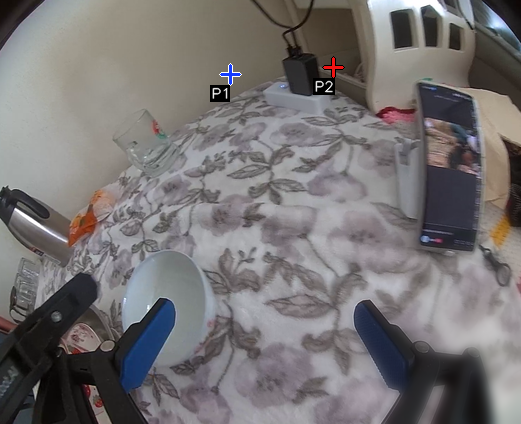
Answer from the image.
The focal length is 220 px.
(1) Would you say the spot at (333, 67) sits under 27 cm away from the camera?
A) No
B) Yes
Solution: A
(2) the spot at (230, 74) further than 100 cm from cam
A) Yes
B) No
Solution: B
